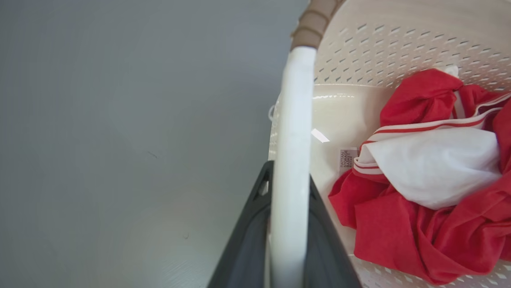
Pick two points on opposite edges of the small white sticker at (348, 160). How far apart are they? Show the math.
Physical size ≈ 2.4 cm
Edge pixels: (348, 147), (348, 169)
Size in the image = 169 − 147 = 22 px
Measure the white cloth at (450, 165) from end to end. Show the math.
Physical size ≈ 8.9 cm
Edge pixels: (388, 179), (499, 155)
Size in the image = √((499 − 388)² + (179 − 155)²) = 114 px
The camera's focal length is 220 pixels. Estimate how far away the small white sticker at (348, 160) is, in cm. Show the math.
Depth = focal length × physical size ÷ size in the image = 220 × 2.4 ÷ 22 = 24.0 cm
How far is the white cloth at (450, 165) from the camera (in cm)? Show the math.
Depth = focal length × physical size ÷ size in the image = 220 × 8.9 ÷ 114 = 17.2 cm
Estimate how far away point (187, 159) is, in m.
0.33
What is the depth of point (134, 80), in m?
0.32
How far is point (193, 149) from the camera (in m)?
0.33
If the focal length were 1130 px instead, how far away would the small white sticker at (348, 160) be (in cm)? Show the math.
Depth = focal length × physical size ÷ size in the image = 1130 × 2.4 ÷ 22 = 123.3 cm
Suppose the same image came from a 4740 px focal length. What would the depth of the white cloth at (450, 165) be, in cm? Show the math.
Depth = focal length × physical size ÷ size in the image = 4740 × 8.9 ÷ 114 = 370.1 cm
